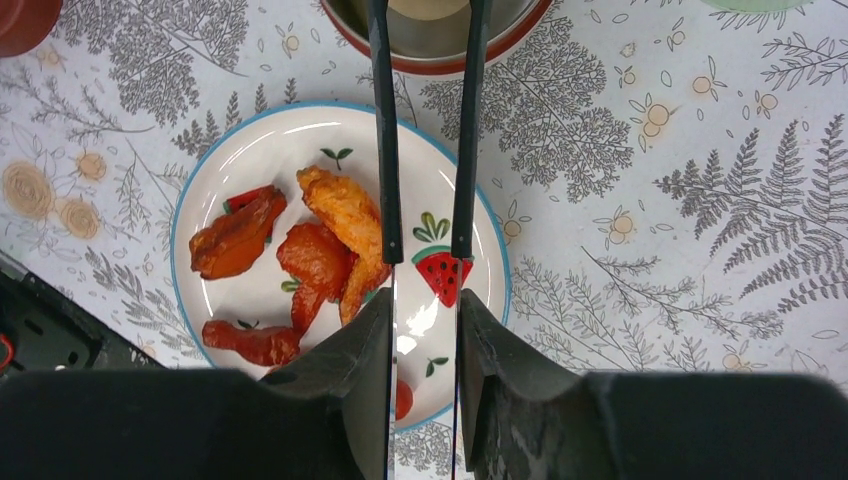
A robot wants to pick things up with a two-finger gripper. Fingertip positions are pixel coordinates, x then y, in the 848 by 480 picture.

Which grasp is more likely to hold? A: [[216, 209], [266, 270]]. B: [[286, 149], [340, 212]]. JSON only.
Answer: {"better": "A", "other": "misses"}

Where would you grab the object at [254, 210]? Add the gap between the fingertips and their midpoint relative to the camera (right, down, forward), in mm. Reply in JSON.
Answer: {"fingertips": [[236, 171], [254, 299]], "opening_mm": 79, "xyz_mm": [-109, -4, 257]}

